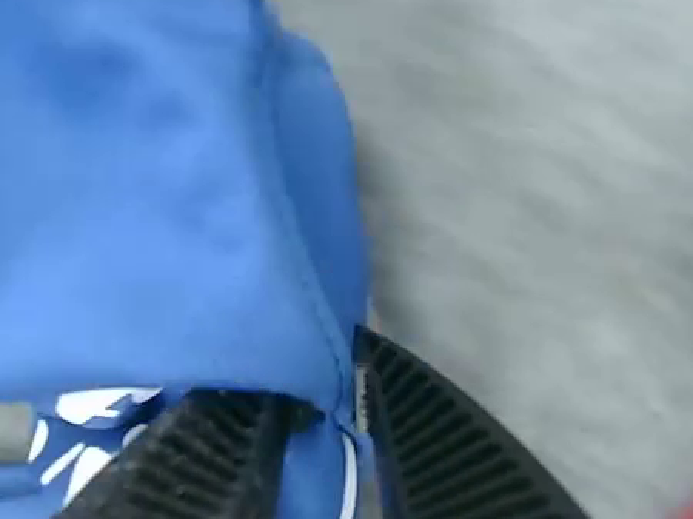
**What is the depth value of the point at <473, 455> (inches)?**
3.8 inches

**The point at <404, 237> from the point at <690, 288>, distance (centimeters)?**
7.2 centimeters

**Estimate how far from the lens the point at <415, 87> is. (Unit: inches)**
6.3 inches

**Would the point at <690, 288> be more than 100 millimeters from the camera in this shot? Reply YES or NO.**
YES

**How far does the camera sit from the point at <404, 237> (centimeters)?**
17.2 centimeters

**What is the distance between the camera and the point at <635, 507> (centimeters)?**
19.4 centimeters

